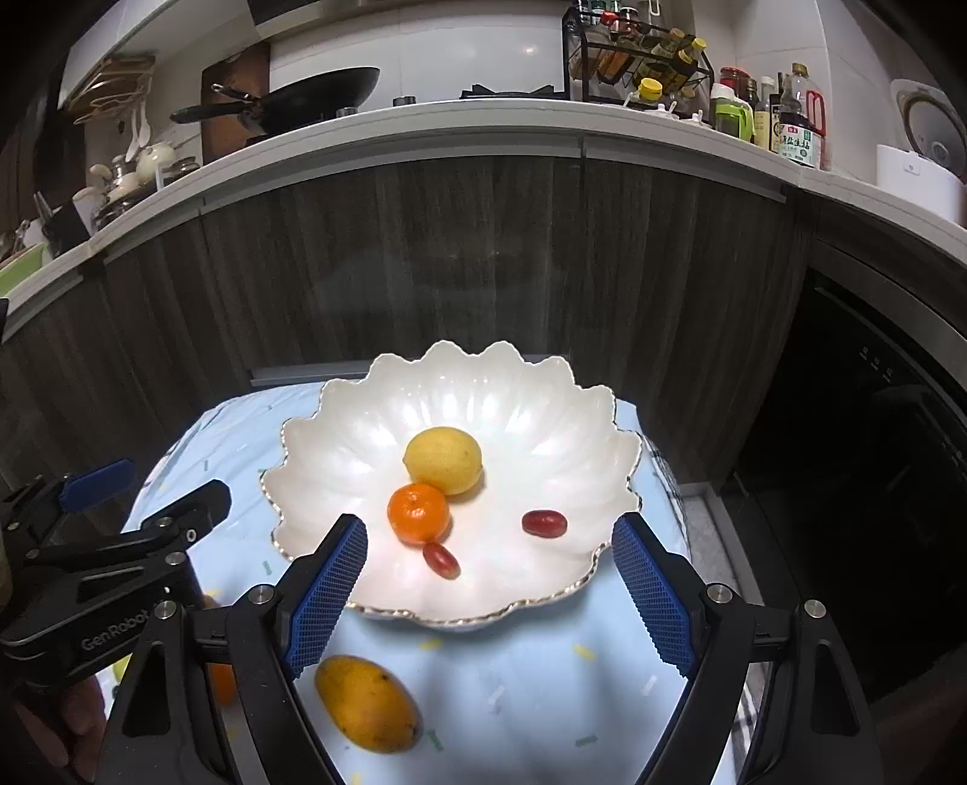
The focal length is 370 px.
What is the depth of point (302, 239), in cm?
45.4
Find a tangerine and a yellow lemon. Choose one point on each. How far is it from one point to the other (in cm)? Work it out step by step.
Tangerine: pixel (419, 514), depth ≈ 25.2 cm
Yellow lemon: pixel (443, 459), depth ≈ 27.4 cm
Difference in the image plane ≈ 4.0 cm
Depth difference = 27.4 − 25.2 = 2.2 cm
Straight-line distance = √(difference in the image plane² + depth difference²) = √(4.0² + 2.2²) = 4.6 cm
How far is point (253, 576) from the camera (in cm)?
24.1
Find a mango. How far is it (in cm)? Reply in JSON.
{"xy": [366, 703], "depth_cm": 15.1}
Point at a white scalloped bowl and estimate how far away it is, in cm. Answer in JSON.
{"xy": [531, 435], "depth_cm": 34.7}
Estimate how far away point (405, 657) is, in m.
0.20
